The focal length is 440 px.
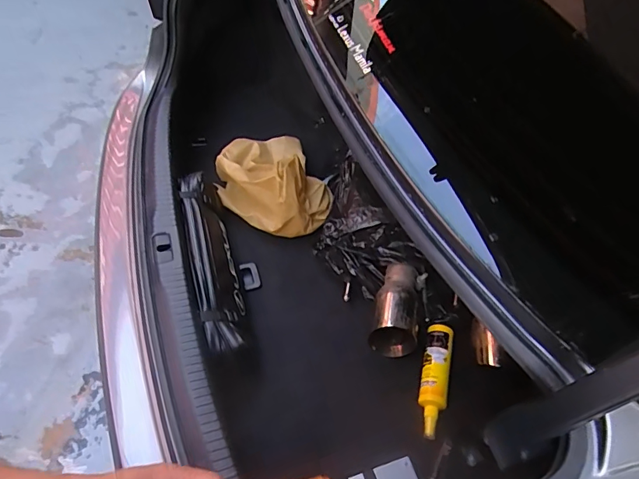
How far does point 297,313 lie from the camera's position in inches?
37.81

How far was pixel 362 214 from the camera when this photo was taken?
0.995 metres

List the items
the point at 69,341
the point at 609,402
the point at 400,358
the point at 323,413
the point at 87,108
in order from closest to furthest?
the point at 609,402 < the point at 323,413 < the point at 400,358 < the point at 69,341 < the point at 87,108

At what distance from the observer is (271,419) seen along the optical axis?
821 mm

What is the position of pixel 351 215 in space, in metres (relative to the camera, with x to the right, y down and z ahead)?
(0.073, -0.053, 1.001)

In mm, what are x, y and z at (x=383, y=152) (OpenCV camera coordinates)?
(79, -108, 547)

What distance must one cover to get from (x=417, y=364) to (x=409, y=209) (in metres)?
0.531

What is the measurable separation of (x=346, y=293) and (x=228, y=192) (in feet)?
1.389

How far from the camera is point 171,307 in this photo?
0.772 metres

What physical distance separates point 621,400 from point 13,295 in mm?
1660

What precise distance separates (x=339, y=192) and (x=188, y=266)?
1.372 ft

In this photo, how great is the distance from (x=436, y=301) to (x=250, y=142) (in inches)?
24.40

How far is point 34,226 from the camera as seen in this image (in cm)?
163.1

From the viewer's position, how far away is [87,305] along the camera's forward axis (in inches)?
56.67

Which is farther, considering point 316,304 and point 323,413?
point 316,304

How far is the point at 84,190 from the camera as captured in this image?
5.801 ft

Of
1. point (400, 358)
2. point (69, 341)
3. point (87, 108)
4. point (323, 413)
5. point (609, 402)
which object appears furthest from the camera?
point (87, 108)

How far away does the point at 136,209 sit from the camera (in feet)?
3.058

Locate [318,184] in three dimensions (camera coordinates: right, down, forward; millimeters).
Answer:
(-4, -142, 1139)

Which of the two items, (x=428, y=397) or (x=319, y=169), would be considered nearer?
(x=428, y=397)

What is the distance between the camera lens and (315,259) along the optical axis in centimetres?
103.7

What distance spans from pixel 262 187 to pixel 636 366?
0.848m
